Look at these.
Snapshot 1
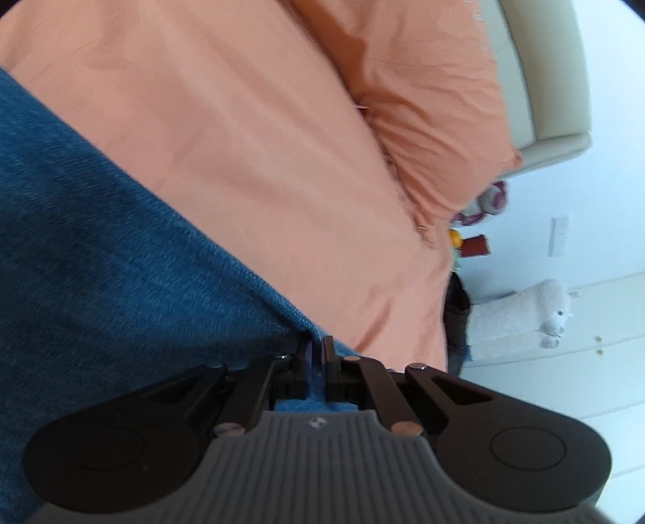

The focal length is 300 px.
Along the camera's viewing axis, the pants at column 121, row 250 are 4 inches out.
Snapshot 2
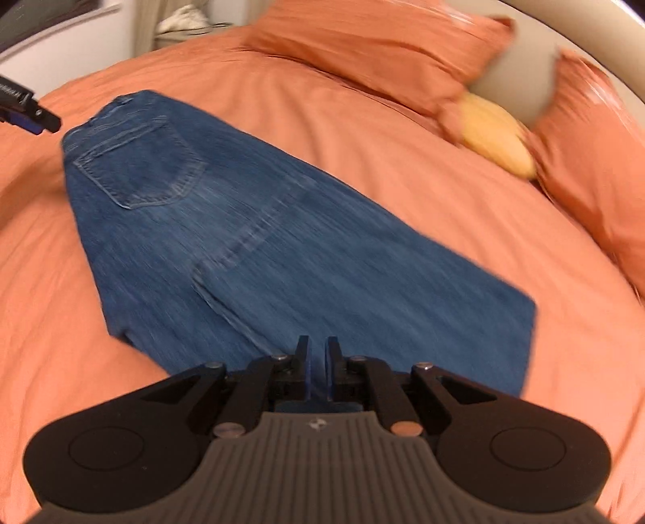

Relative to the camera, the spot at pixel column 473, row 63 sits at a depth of 19 inches.
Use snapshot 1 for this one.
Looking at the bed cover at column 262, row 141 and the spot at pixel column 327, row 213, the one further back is the spot at pixel column 327, row 213.
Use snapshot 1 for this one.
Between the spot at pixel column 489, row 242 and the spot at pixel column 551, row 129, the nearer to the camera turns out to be the spot at pixel column 551, row 129.
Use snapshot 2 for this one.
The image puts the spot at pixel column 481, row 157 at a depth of 20 inches.
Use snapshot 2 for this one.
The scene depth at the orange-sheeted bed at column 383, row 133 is 18 inches.
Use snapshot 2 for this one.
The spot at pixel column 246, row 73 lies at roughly 21 inches from the camera.
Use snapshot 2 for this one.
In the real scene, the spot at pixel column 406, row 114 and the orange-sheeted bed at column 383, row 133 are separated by 5 inches, point to point.
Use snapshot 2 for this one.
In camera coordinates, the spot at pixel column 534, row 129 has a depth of 21 inches.
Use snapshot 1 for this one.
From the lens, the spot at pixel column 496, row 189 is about 38 inches away.
